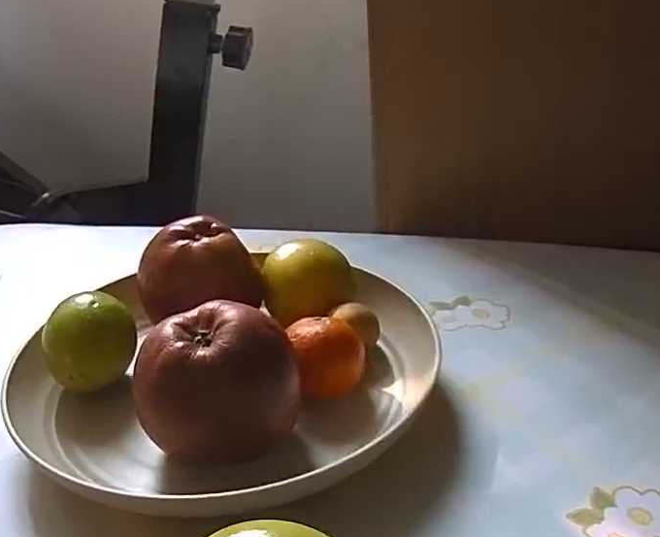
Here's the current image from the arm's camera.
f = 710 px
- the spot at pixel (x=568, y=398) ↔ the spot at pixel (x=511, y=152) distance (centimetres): 22.3
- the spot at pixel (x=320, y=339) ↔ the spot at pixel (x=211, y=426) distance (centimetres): 7.0
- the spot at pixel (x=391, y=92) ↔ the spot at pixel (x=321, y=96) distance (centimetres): 63.3
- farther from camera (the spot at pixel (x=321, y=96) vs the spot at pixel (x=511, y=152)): spot at pixel (x=321, y=96)
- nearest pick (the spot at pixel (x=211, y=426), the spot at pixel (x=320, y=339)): spot at pixel (x=211, y=426)
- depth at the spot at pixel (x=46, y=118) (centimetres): 117.5
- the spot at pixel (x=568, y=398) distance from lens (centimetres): 31.8
